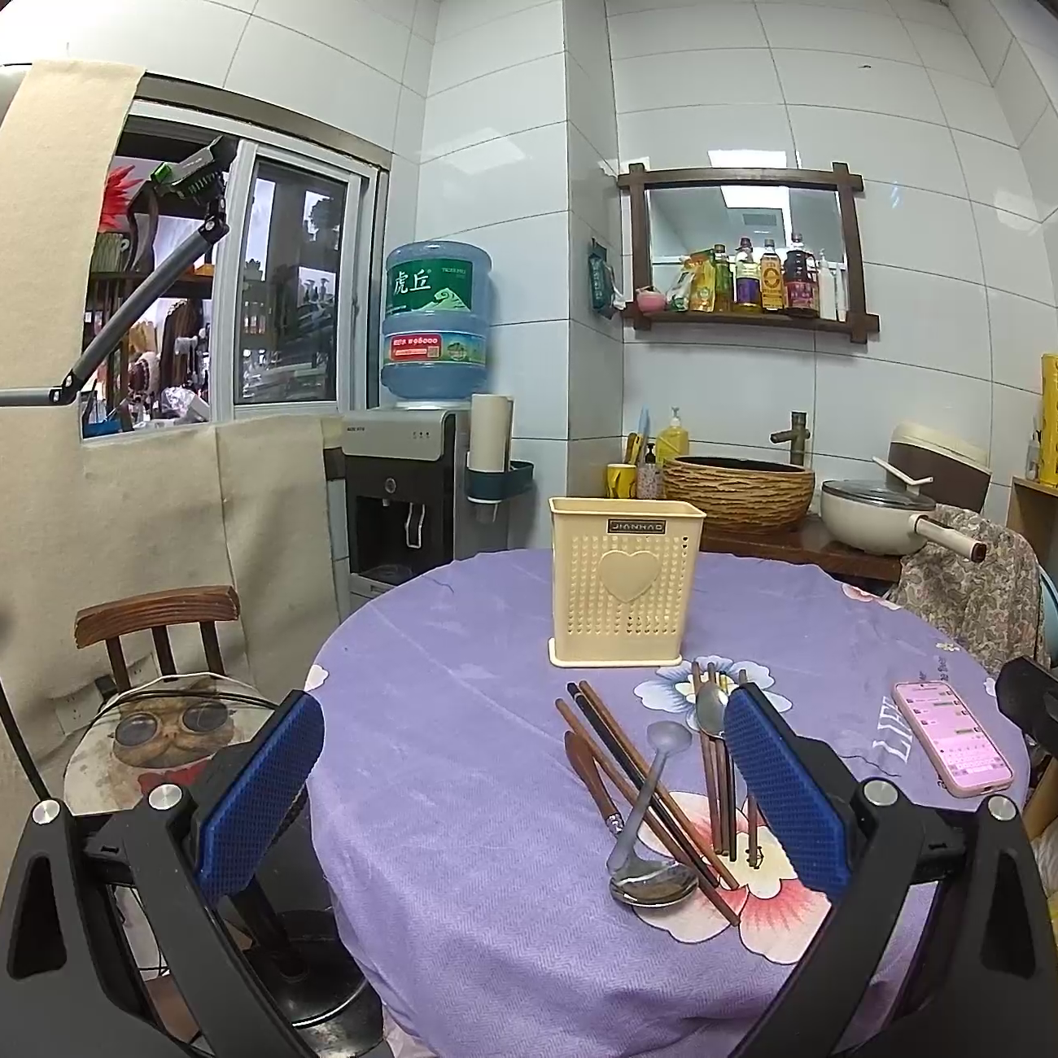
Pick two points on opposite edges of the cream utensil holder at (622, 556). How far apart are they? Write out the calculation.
Real size ≈ 13.2 cm
Opposite edges: (553, 582), (692, 583)
Apparent size = √((692 − 553)² + (583 − 582)²) = 139 px
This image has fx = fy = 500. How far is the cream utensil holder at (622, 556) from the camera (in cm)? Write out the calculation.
Depth = focal length × real size ÷ apparent size = 500 × 13.2 ÷ 139 = 47.5 cm
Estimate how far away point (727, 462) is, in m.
1.275
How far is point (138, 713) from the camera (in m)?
0.476
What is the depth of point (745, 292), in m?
1.148
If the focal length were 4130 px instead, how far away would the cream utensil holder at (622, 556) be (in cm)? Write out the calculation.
Depth = focal length × real size ÷ apparent size = 4130 × 13.2 ÷ 139 = 392.2 cm
